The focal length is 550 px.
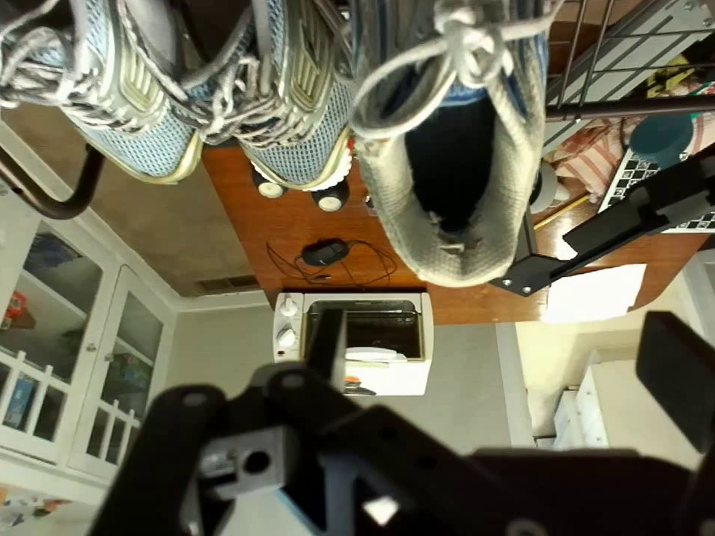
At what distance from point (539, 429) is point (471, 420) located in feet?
1.15

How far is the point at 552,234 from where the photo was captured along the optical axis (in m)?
1.13

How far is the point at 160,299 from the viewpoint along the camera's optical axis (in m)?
2.79

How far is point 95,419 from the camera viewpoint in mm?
2236

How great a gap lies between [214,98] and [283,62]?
0.05m

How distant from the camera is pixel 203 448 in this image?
0.315 feet

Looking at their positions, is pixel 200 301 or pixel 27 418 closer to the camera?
pixel 27 418

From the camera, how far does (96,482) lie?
2191 millimetres

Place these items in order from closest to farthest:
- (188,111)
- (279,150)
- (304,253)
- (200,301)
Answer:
(188,111) → (279,150) → (304,253) → (200,301)

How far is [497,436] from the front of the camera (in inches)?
93.12

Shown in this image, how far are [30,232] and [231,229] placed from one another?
71.6cm

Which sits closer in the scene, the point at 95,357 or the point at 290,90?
the point at 290,90

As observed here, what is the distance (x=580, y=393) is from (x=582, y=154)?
1.83 metres

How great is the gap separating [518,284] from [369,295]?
1.788 ft

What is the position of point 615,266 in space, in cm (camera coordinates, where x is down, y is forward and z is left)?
(-0.4, 123.8, -59.9)

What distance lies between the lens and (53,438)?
2.01m

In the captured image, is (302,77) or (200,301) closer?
(302,77)

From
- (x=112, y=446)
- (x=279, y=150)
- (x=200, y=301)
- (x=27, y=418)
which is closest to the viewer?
(x=279, y=150)

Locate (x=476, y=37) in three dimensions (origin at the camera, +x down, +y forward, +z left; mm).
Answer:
(-79, 185, -41)

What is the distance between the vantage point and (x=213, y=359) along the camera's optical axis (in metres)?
2.72

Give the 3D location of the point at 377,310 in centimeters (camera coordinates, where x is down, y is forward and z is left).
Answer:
(10.1, 128.6, -4.9)

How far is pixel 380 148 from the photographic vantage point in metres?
0.22

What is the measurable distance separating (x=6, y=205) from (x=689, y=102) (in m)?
2.08
